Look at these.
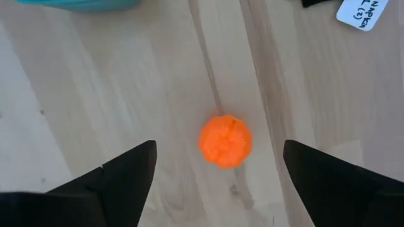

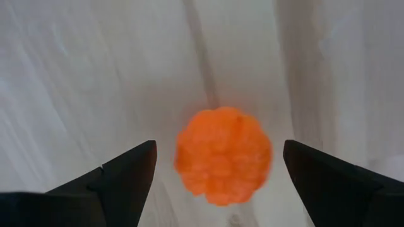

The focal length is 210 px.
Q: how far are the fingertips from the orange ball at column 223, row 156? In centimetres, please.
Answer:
About 1.7 centimetres
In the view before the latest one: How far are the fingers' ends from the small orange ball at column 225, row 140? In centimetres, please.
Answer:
About 7.4 centimetres
